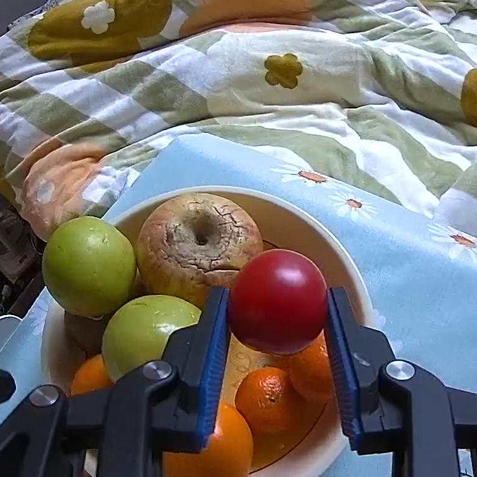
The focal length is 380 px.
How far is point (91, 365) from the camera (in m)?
0.171
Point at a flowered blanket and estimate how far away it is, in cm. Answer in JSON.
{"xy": [415, 79], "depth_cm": 55.6}
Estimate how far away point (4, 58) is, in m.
0.642
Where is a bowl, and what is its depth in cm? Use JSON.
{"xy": [292, 462], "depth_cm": 16.1}
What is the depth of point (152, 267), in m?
0.182
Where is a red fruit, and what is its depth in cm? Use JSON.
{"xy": [278, 298], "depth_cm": 10.7}
